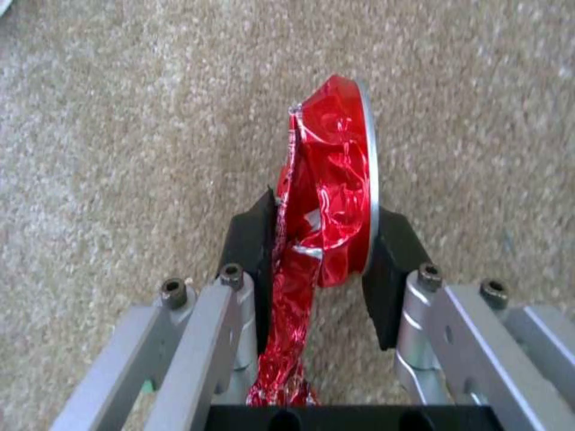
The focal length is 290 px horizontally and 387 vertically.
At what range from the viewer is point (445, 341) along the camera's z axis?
7.3 centimetres

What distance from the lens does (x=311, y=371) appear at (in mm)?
149

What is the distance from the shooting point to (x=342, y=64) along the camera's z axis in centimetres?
15.0

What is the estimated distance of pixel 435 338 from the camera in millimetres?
77

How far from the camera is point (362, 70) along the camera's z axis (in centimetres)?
14.9

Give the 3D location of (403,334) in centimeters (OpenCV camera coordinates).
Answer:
(3.5, 2.7, 8.7)

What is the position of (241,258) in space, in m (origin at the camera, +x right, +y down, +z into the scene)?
(-0.015, 0.011, 0.091)

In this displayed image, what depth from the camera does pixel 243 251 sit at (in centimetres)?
9.3

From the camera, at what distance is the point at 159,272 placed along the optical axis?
6.17 inches

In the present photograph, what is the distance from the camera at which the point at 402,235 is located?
99mm
